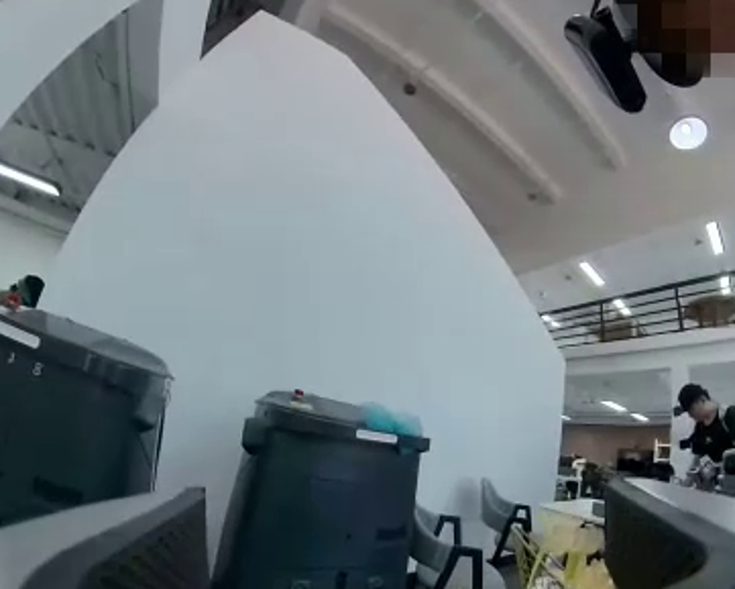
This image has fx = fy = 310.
(1) depth from camera for point x=412, y=90
Give it in metres. Return JSON.
Solution: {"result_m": 4.51}
(2) How far away does point x=485, y=92 sit from the point where this was shot? Give it in metres. Return JSON.
Solution: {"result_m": 4.78}
(3) Compute the depth of point x=475, y=196 in camera coordinates. Give it in metres. Return JSON.
Solution: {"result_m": 6.79}
(4) From point x=538, y=80, how far is point x=255, y=316? Give it in metres. Return JSON.
Solution: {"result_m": 5.72}
